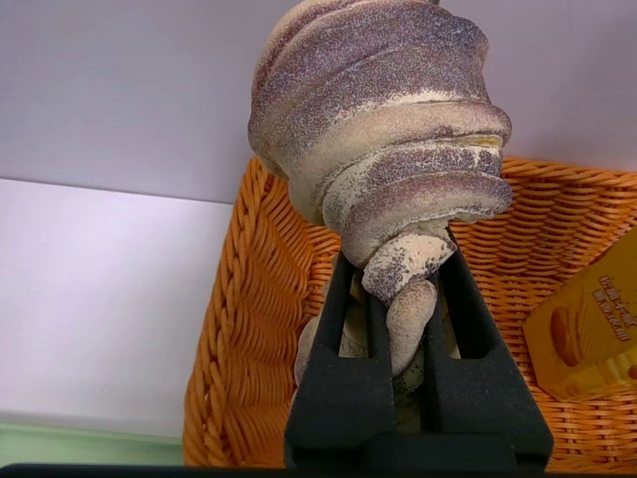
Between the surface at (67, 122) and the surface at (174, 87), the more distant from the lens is the surface at (67, 122).
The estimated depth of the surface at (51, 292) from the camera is 0.319 meters.
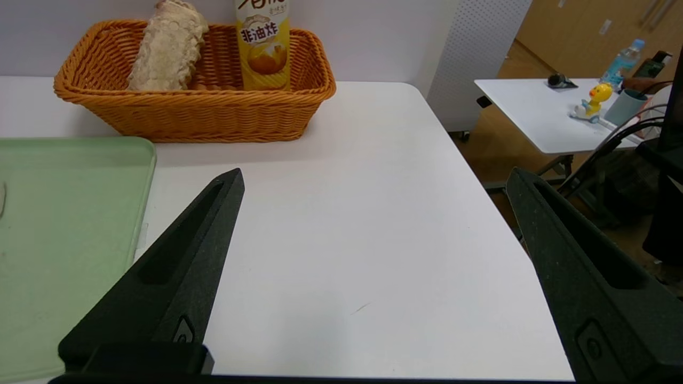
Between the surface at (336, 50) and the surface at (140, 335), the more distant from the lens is the surface at (336, 50).
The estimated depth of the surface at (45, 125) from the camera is 0.432 meters.
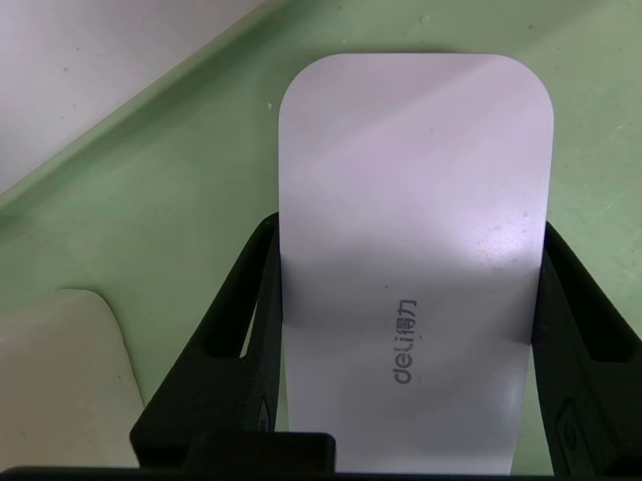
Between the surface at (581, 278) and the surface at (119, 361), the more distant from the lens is the surface at (119, 361).
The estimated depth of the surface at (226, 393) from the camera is 0.081 meters.
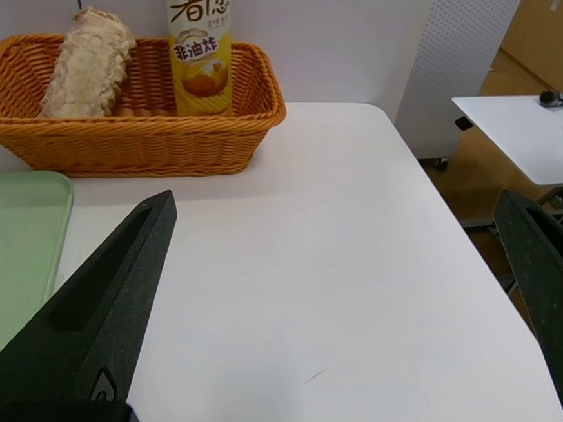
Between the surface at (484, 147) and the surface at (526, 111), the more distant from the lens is the surface at (484, 147).
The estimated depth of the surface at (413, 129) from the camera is 1.688 meters.
